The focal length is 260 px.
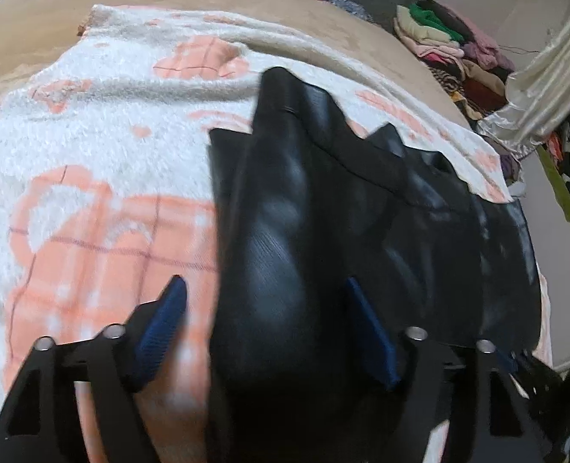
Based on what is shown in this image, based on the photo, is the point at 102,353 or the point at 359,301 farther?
the point at 359,301

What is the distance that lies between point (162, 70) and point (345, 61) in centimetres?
32.8

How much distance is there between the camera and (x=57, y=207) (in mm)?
112

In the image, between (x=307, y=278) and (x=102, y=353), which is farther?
(x=307, y=278)

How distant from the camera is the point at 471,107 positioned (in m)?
1.293

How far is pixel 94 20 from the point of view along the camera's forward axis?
0.204m

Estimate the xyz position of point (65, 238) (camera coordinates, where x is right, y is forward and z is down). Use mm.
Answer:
(-120, 108, 6)

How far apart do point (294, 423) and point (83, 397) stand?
96 millimetres

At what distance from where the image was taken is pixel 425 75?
0.834m

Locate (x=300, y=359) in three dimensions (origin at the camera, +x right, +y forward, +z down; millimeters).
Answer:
(7, 95, 50)

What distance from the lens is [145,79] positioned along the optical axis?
7.18 inches

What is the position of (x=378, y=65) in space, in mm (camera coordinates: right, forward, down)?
(259, 566, -433)

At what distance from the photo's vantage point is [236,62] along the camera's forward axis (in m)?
0.248

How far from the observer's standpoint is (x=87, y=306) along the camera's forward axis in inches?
3.86

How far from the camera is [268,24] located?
33.6 cm

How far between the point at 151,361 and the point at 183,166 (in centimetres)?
13.0

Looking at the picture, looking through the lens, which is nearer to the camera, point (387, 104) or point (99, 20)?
point (99, 20)

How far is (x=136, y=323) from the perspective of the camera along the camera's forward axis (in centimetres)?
7.6

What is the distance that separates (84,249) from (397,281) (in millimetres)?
182

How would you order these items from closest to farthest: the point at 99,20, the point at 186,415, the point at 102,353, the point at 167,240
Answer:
the point at 102,353 → the point at 186,415 → the point at 167,240 → the point at 99,20

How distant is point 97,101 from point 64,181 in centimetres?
8.4

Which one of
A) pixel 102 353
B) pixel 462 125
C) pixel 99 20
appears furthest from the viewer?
pixel 462 125

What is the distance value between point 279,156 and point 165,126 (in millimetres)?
110
